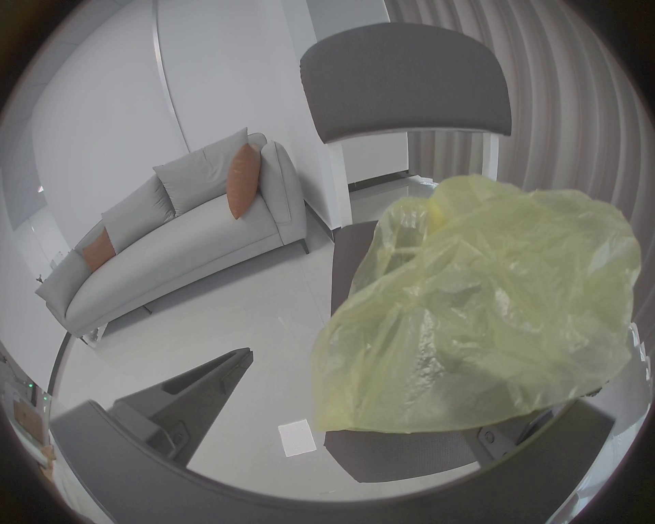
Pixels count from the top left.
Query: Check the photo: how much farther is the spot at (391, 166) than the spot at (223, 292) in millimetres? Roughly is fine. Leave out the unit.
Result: 744
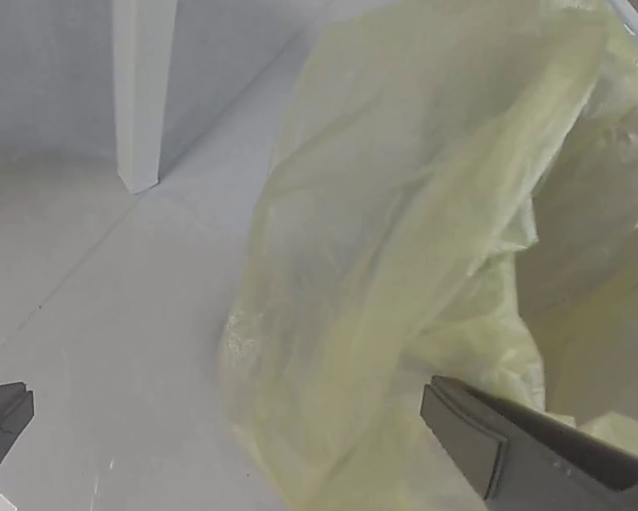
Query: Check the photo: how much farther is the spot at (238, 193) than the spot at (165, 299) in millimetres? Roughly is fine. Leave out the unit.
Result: 52
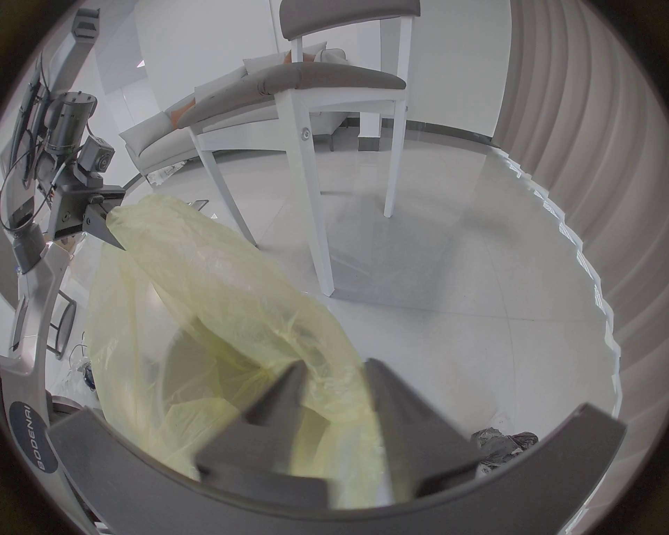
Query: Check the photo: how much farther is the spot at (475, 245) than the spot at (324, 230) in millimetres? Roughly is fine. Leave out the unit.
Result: 201
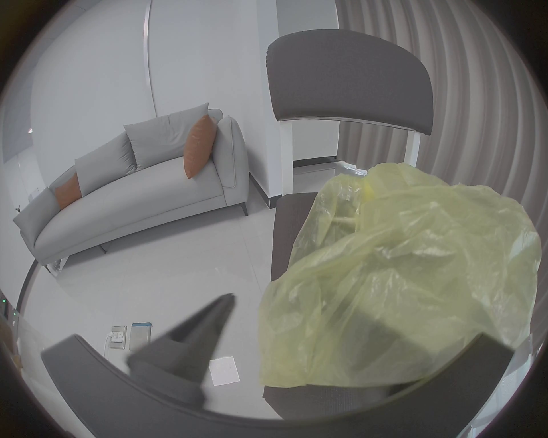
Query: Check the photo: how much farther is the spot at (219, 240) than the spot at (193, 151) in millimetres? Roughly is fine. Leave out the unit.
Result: 230
